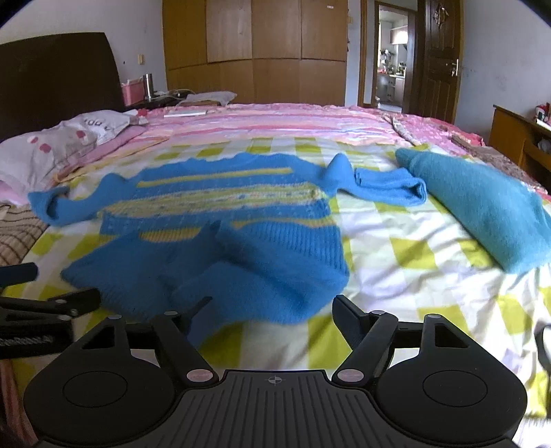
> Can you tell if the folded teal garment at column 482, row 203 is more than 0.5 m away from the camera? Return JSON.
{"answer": false}
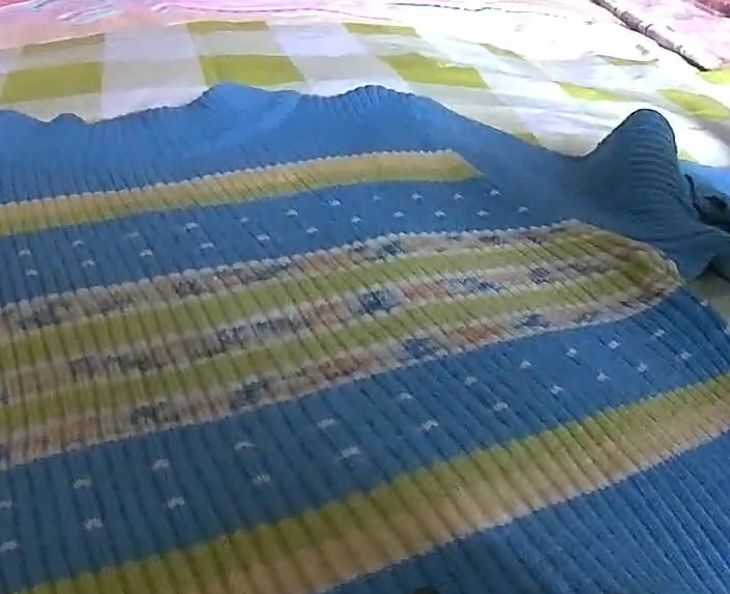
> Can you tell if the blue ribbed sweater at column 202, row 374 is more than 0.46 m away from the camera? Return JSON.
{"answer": false}
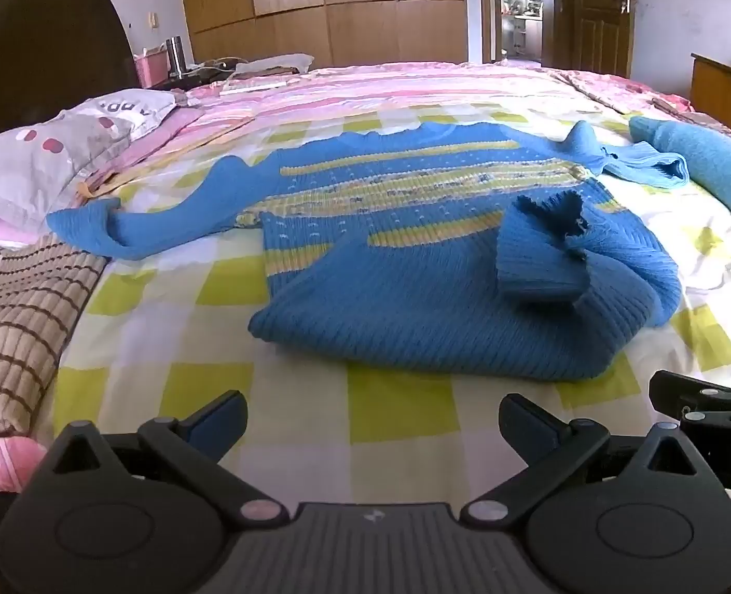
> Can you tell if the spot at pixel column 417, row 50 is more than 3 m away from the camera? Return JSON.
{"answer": false}
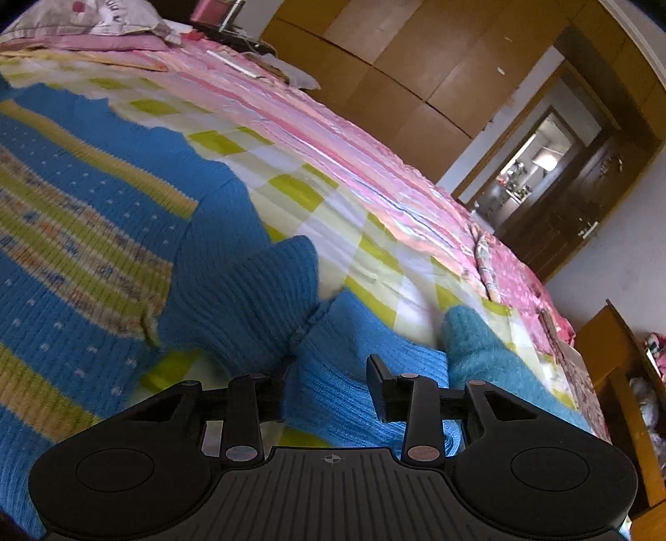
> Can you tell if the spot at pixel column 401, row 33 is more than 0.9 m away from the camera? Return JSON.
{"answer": true}
